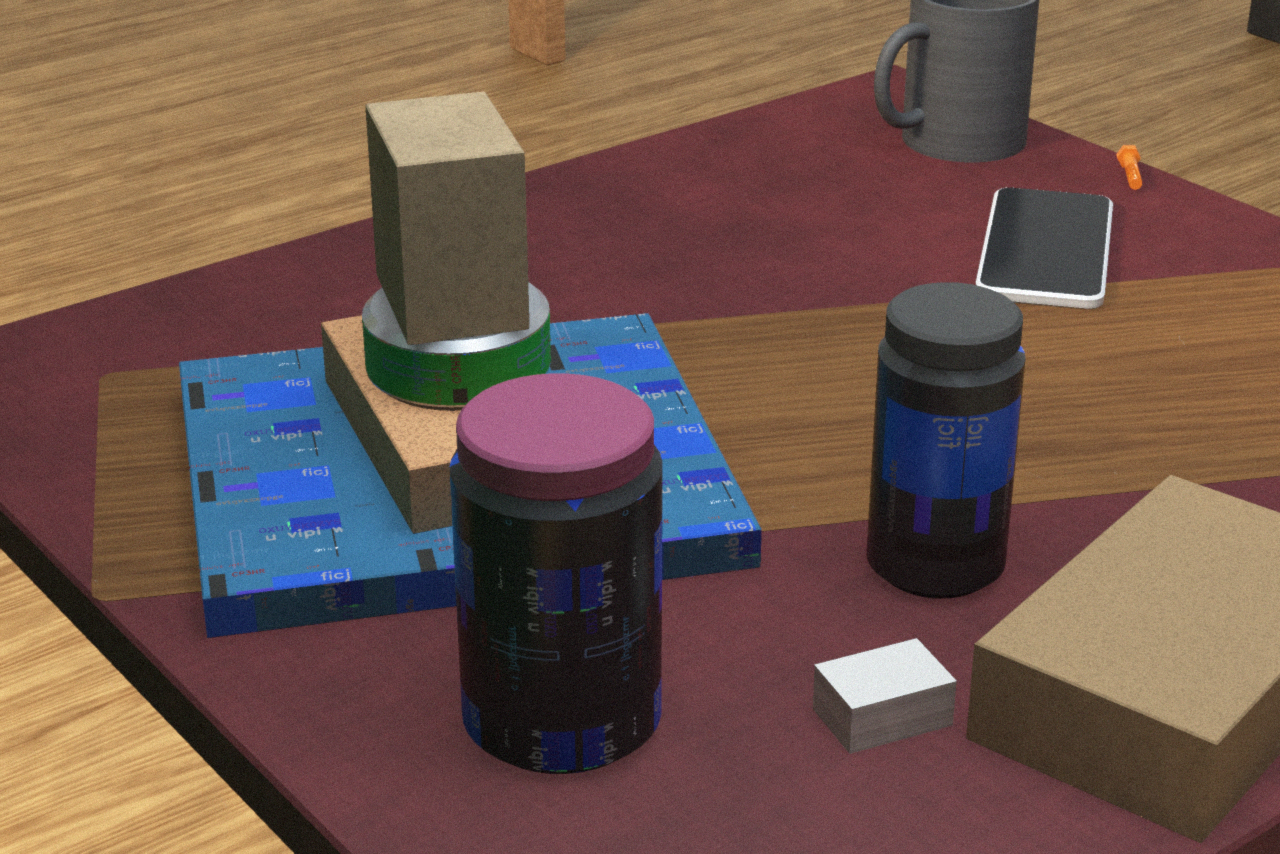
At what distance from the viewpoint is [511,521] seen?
78.1cm

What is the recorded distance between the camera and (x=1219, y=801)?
805 mm

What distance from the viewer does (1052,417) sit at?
1084mm

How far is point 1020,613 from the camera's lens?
853mm

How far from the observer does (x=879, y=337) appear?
3.806 ft

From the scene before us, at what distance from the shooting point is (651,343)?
1108 millimetres

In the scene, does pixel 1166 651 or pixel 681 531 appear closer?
pixel 1166 651

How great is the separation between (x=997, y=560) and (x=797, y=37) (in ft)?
8.640

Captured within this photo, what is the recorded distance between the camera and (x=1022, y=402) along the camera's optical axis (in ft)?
3.601

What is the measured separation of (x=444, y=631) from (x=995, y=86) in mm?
597

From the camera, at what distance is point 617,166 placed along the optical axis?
1.365m

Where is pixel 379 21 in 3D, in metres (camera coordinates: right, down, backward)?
(-0.422, -0.657, -3.554)

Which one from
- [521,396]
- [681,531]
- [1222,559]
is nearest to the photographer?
[521,396]

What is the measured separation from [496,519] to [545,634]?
49mm

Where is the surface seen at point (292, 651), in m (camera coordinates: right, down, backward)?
(-0.144, 0.093, -0.911)

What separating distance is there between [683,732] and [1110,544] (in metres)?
0.192

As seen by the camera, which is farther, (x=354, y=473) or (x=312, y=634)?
(x=354, y=473)
